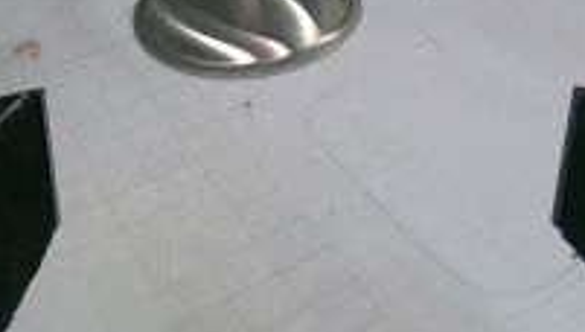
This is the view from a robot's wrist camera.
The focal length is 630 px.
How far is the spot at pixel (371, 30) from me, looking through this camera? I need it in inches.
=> 14.8 in
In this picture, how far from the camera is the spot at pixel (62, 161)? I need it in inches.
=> 12.4 in
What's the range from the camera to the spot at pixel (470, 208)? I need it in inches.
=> 11.0 in
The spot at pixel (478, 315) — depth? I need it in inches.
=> 9.7 in
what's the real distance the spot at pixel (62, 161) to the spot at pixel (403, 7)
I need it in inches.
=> 8.8 in
